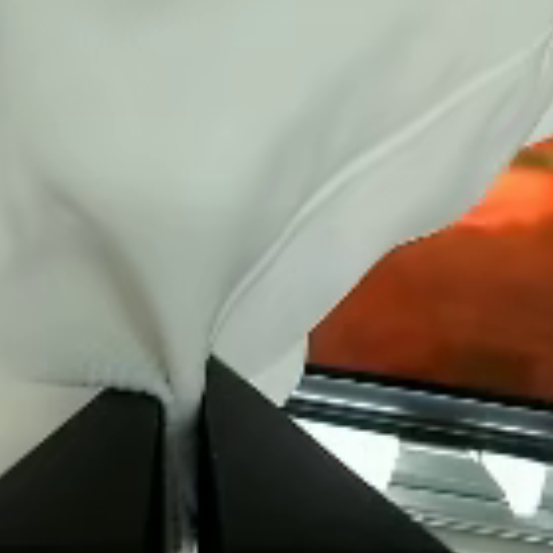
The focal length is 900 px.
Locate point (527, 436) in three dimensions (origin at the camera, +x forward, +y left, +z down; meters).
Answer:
(0.422, -0.112, 0.072)

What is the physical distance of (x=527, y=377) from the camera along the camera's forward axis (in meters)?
0.41

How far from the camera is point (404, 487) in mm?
426

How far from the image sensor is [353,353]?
407 mm

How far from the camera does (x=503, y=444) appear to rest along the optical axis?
423 mm

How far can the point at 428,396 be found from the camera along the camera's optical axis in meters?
0.42

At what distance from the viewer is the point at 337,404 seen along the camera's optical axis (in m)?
0.42

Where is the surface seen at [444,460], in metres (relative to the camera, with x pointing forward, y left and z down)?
(0.423, -0.076, 0.084)

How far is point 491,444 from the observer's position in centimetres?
42.3

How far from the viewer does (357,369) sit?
41.1 centimetres

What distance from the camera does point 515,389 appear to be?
1.350 ft
